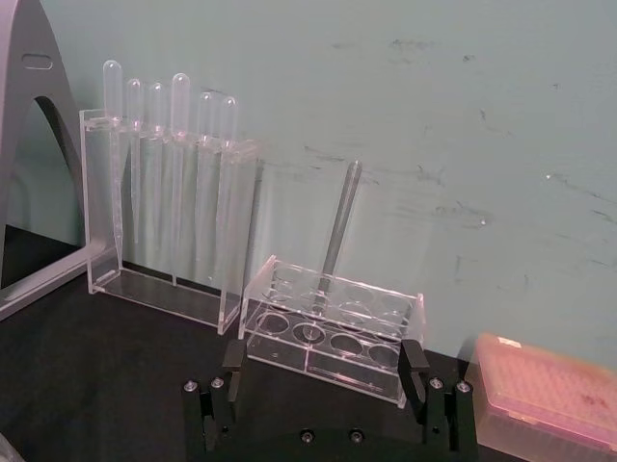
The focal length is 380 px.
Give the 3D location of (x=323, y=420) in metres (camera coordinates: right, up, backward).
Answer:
(0.014, -0.153, -0.305)

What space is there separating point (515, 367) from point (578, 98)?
22.4 cm

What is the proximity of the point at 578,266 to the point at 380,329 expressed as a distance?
0.627 feet

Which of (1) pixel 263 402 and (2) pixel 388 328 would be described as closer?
(1) pixel 263 402

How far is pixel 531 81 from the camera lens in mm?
299

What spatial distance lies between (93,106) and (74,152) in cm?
6.4

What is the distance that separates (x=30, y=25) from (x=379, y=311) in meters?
0.40

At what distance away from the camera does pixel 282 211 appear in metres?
0.40

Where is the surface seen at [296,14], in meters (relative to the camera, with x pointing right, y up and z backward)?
(-0.008, 0.188, -0.327)

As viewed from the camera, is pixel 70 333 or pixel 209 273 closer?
pixel 70 333

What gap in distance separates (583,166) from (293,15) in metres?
0.28

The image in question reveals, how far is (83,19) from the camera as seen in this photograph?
0.38m

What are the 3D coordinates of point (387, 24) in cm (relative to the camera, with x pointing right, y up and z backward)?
(6.7, 17.1, -31.2)

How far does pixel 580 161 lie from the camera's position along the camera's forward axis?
30.9 centimetres

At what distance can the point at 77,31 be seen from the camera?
386 mm

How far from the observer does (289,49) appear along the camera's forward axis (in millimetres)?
338

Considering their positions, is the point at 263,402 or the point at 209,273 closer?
the point at 263,402

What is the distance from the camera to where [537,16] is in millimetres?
284

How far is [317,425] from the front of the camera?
0.985 feet

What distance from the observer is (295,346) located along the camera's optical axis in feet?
1.19

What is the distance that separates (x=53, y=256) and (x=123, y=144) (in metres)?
0.18
